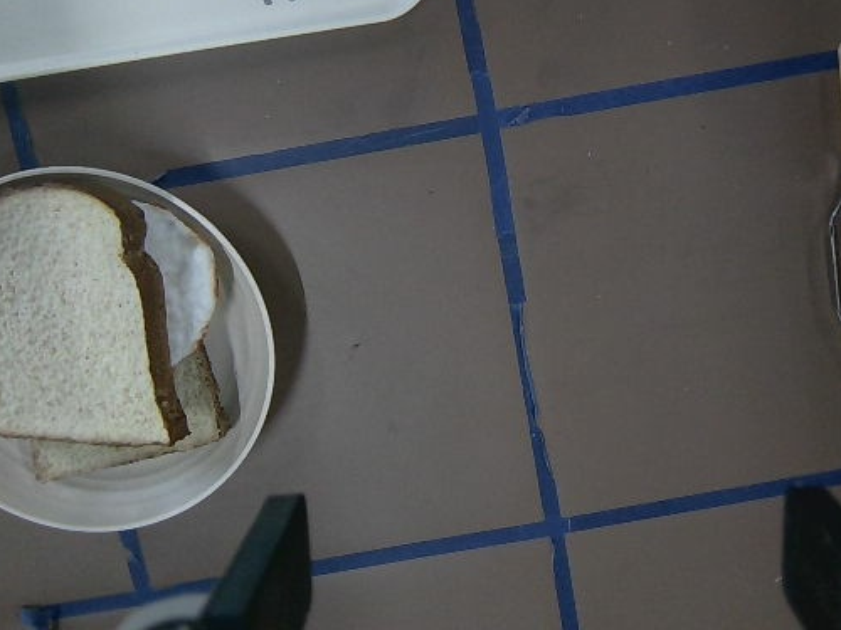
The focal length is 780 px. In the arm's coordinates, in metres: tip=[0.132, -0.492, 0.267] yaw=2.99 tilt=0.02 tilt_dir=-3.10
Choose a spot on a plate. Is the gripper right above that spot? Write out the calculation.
Plate: pixel (137, 494)
Spot straight below the gripper: (496, 278)
Gap right in the image ≈ -0.202 m
Gap up in the image ≈ -0.116 m
Image right, in the arm's axes = (cos(yaw), sin(yaw)) = (cos(2.99), sin(2.99)) = (-0.989, 0.151)
Image up, in the arm's axes = (-sin(yaw), cos(yaw)) = (-0.151, -0.989)
Move = gap right × image right + gap up × image up = -0.202 × (-0.989, 0.151) + (-0.116) × (-0.151, -0.989) = (0.217, 0.084) m
New position = tip + move = (0.132, -0.492) + (0.217, 0.084) = (0.349, -0.408) m
Distance to move = √(0.217² + 0.084²) = 0.233 m
Lined up (within 0.02 m)? 0.233 ≥ 0.02, so no
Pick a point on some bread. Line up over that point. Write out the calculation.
Bread: pixel (66, 284)
Spot straight below the gripper: (496, 278)
Gap right in the image ≈ -0.214 m
Gap up in the image ≈ 0.009 m
Image right, in the arm's axes = (cos(yaw), sin(yaw)) = (cos(2.99), sin(2.99)) = (-0.989, 0.151)
Image up, in the arm's axes = (-sin(yaw), cos(yaw)) = (-0.151, -0.989)
Move = gap right × image right + gap up × image up = -0.214 × (-0.989, 0.151) + 0.009 × (-0.151, -0.989) = (0.210, -0.041) m
New position = tip + move = (0.132, -0.492) + (0.210, -0.041) = (0.342, -0.533) m
Distance to move = √(0.210² + (-0.041)²) = 0.214 m
Lined up before moving (within 0.02 m)? 0.214 ≥ 0.02, so no
